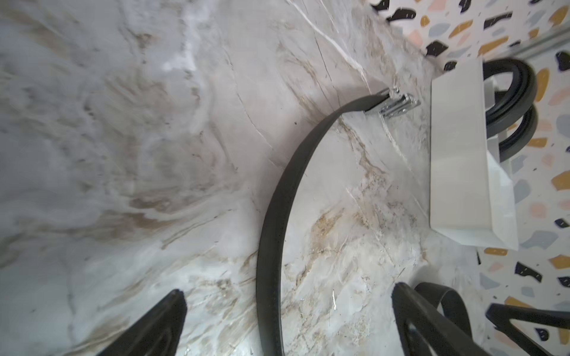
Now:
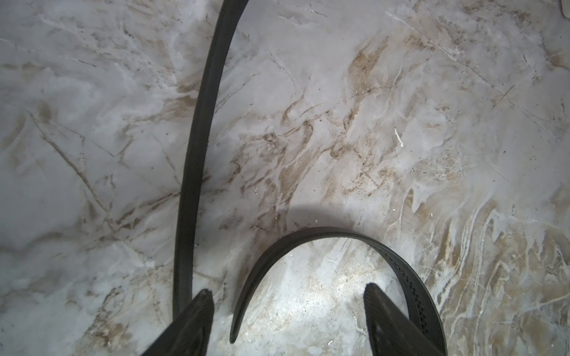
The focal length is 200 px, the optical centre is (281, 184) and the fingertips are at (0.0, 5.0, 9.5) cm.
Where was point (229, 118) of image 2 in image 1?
[186, 253]
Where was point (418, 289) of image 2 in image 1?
out of view
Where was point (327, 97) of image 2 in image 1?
[289, 250]
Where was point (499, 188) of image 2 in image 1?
[386, 353]
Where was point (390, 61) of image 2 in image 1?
[341, 229]
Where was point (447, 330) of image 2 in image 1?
out of view
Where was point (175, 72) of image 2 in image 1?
[136, 179]
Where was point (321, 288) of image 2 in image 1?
out of view
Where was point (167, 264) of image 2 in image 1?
out of view
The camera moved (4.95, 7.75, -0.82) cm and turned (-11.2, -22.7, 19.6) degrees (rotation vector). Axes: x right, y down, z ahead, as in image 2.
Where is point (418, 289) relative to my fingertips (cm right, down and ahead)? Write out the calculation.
In image 1: out of view, so can't triangulate
Estimated depth ≈ 16.9 cm
Right of the camera ≈ 11.6 cm
Down from the camera ≈ 8.3 cm
From the fingertips = (right, down, depth) - fingertips = (11.6, 8.3, 16.9) - (0.0, 5.0, 9.5) = (11.6, 3.3, 7.4) cm
Would closing now pinch that exact spot? no
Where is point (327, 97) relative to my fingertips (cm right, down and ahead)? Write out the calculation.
In image 1: (289, 250)
Lens distortion: small, but non-square pixels can throw off triangulation
Estimated depth ≈ 18.0 cm
Right of the camera ≈ 4.1 cm
Down from the camera ≈ -7.4 cm
From the fingertips = (right, down, depth) - fingertips = (4.1, -7.4, 18.0) - (0.0, 5.0, 9.5) = (4.1, -12.4, 8.5) cm
Would closing now pinch that exact spot? no
